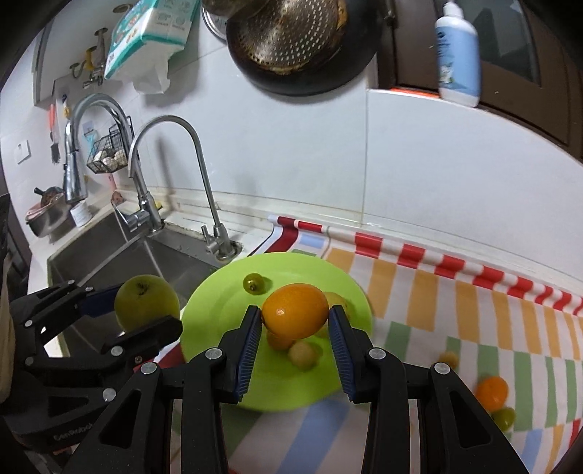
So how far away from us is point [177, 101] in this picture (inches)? 14.0
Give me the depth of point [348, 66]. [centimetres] 19.5
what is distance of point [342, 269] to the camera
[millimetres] 324
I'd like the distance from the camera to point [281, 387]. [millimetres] 180
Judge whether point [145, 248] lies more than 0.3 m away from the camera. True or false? True.
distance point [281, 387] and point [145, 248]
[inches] 18.2
